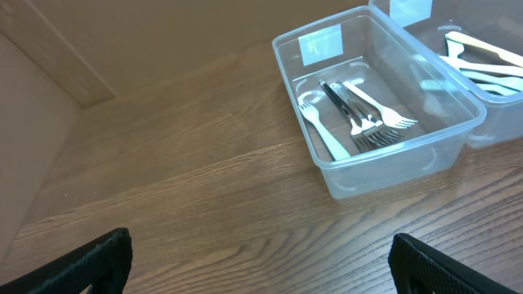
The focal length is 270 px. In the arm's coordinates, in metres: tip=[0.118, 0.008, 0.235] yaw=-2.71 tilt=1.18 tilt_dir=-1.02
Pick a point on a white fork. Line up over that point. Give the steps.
White fork: at (309, 111)
Going straight down, the gripper lands: below the picture
Error right in the picture ≈ 0.017 m
Error up in the picture ≈ 0.315 m
Picture right, in the arm's axes = (cos(yaw), sin(yaw)) = (cos(-2.71), sin(-2.71)) = (-0.908, -0.418)
Picture up, in the arm's axes = (-sin(yaw), cos(yaw)) = (0.418, -0.908)
Move = error right * picture right + error up * picture up = 0.017 * (-0.908, -0.418) + 0.315 * (0.418, -0.908) = (0.116, -0.293) m
Goal = tip + move = (0.118, 0.008) + (0.116, -0.293) = (0.234, -0.285) m
Length of the move = sqrt(0.116^2 + (-0.293)^2) = 0.315 m
Lined up before moving (within 0.02 m)? 0.315 >= 0.02, so no
